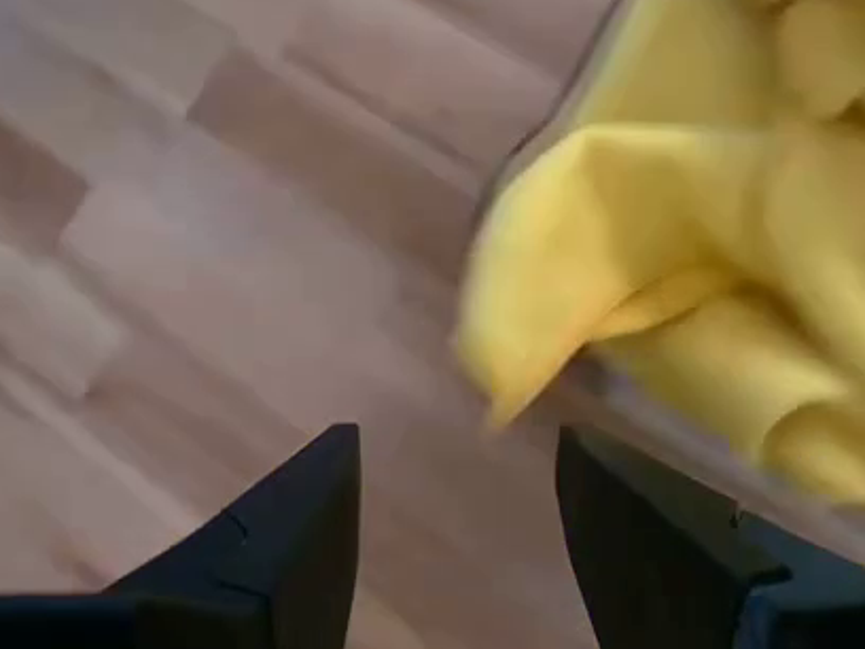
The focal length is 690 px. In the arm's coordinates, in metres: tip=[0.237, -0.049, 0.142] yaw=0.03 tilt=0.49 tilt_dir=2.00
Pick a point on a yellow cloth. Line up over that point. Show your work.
Yellow cloth: at (779, 81)
Where the gripper would land: (515, 421)
Gap right in the image ≈ 0.070 m
Gap up in the image ≈ 0.086 m
Image right, in the arm's axes = (cos(yaw), sin(yaw)) = (cos(0.03), sin(0.03)) = (1.000, 0.030)
Image up, in the arm's axes = (-sin(yaw), cos(yaw)) = (-0.030, 1.000)
Move = gap right × image right + gap up × image up = 0.070 × (1.000, 0.030) + 0.086 × (-0.030, 1.000) = (0.067, 0.088) m
New position = tip + move = (0.237, -0.049) + (0.067, 0.088) = (0.304, 0.039) m
Distance to move = √(0.067² + 0.088²) = 0.111 m
Lined up to begin with (within 0.02 m)? 0.111 ≥ 0.02, so no
